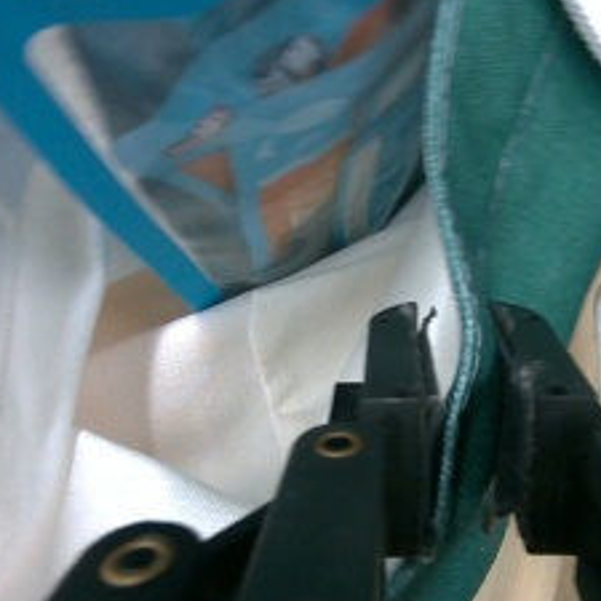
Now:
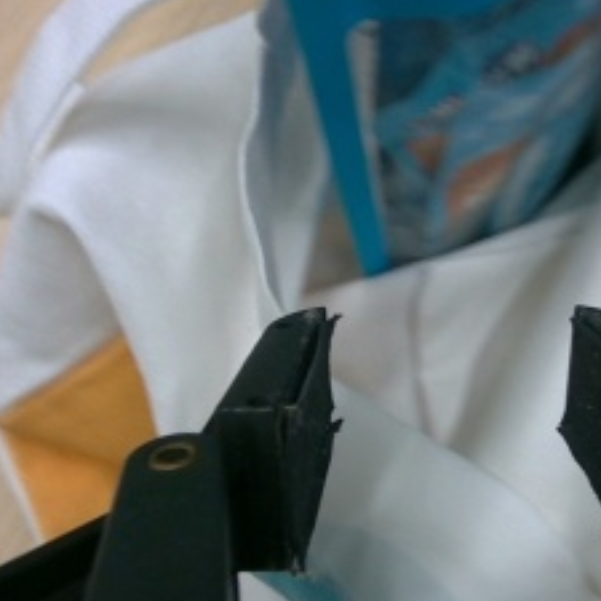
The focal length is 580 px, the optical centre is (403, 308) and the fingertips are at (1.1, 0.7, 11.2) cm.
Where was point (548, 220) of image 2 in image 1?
[400, 225]
